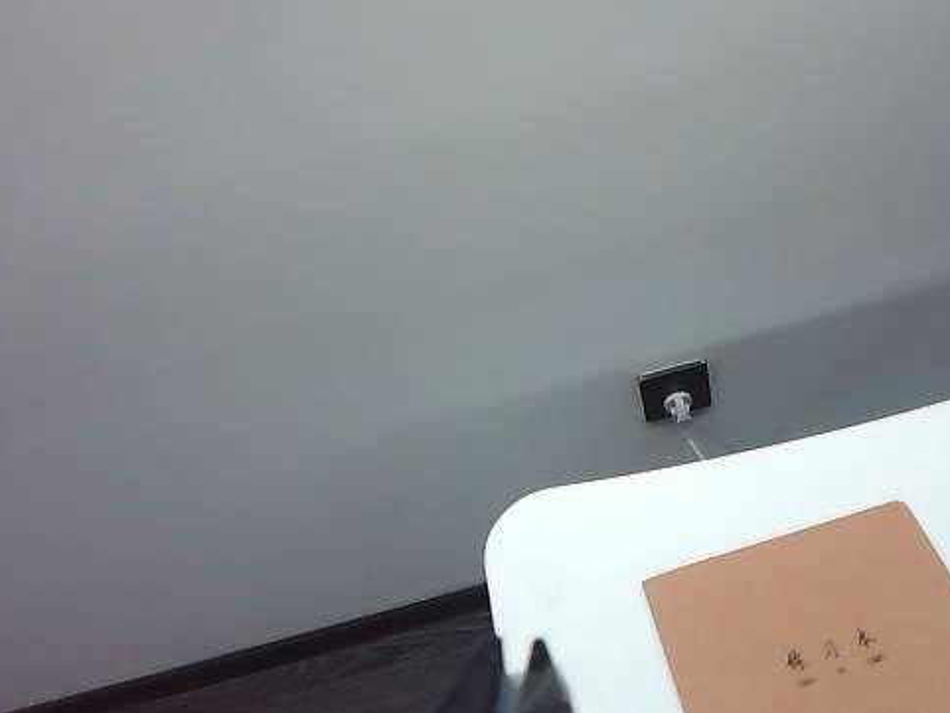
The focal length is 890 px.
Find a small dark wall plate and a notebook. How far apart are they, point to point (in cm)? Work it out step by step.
Small dark wall plate: at (690, 376), depth ≈ 109.9 cm
Notebook: at (826, 646), depth ≈ 53.2 cm
Gap across the image ≈ 12.3 cm
Depth gap = 109.9 - 53.2 = 56.7 cm
Total distance = √(gap across the image² + depth gap²) = √(12.3² + 56.7²) = 58.0 cm
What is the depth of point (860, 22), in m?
0.829
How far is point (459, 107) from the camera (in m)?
0.806
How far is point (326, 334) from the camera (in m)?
0.945
